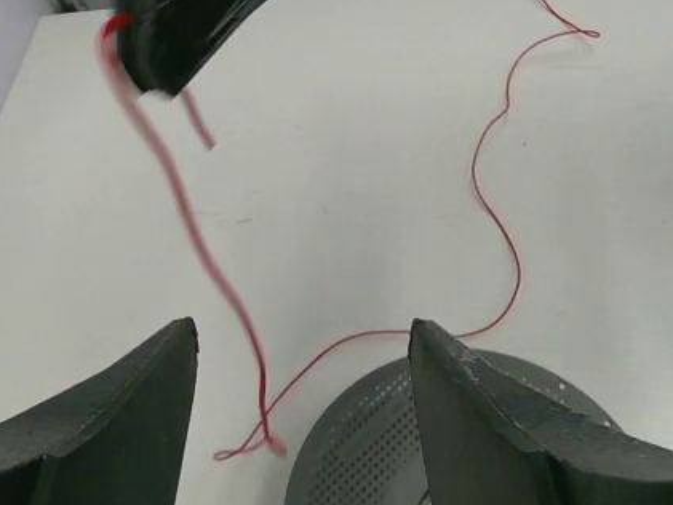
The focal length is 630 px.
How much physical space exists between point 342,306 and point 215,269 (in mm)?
111

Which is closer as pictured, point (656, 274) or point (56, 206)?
point (656, 274)

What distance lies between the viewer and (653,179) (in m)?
0.50

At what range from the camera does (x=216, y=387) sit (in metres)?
0.45

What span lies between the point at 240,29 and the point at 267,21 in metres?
0.03

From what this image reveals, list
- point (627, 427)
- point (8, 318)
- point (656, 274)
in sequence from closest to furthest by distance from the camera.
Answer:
point (627, 427)
point (656, 274)
point (8, 318)

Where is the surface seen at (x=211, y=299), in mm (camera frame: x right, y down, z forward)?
(-99, 37, 492)

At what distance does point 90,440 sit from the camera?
0.08m

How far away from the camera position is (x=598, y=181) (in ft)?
1.65

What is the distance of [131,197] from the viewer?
0.56 m

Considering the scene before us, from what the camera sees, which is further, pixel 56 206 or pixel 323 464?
pixel 56 206

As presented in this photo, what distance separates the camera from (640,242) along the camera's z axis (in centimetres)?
47.3

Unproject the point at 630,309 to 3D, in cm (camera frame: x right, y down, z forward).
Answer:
(20.6, 4.0, 44.7)

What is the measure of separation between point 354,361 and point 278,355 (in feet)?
0.18

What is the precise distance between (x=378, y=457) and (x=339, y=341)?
4.78 inches

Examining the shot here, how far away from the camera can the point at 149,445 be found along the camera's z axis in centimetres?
10.6

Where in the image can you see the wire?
[475, 168]

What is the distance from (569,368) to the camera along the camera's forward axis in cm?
43.0
